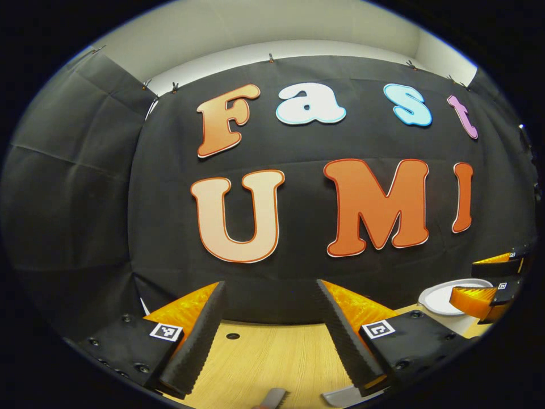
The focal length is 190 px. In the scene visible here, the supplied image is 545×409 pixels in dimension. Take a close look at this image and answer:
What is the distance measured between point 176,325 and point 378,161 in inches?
24.75

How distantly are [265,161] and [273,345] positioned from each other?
0.711 metres

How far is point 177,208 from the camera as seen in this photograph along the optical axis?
60.0 cm

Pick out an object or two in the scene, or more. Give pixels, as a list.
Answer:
- desktop (275, 354)

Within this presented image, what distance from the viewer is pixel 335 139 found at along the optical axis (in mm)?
536

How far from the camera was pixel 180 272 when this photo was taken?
54.9cm

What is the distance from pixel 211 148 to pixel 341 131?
18.50 inches

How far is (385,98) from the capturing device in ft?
1.678

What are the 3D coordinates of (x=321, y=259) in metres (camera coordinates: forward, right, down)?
(0.498, 0.145, 0.184)

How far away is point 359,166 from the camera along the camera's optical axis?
505 millimetres

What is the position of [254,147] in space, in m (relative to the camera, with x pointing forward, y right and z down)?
(0.591, -0.060, -0.222)

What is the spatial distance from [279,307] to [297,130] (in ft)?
2.208

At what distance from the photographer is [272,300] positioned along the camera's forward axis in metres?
0.512

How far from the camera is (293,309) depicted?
504 mm

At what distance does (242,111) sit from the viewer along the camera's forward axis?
0.627 metres
